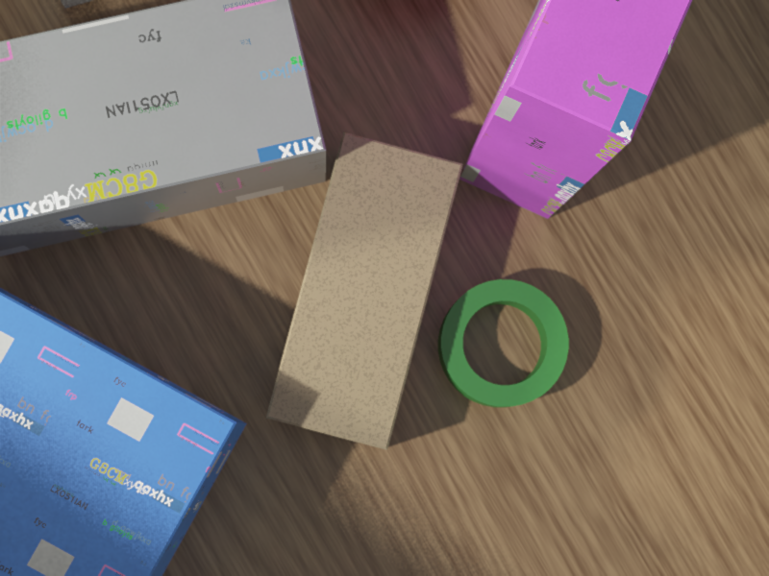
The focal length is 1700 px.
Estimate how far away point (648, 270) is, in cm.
66.4
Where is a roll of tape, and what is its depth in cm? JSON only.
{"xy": [543, 323], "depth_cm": 64.2}
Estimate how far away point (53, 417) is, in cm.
57.1
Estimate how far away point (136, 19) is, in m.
0.59
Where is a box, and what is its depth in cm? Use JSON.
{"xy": [364, 291], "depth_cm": 61.7}
